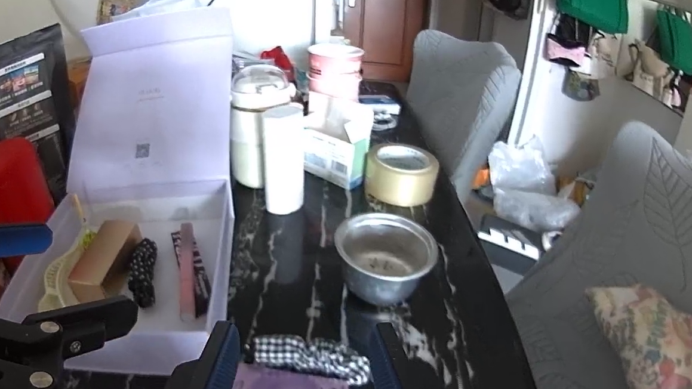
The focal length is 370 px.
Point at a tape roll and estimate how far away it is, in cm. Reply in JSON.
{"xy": [399, 172], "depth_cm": 46.5}
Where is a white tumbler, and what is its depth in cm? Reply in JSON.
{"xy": [283, 148], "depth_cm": 41.9}
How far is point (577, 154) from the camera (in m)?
1.700
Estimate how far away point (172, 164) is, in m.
0.422
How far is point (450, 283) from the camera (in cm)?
37.5
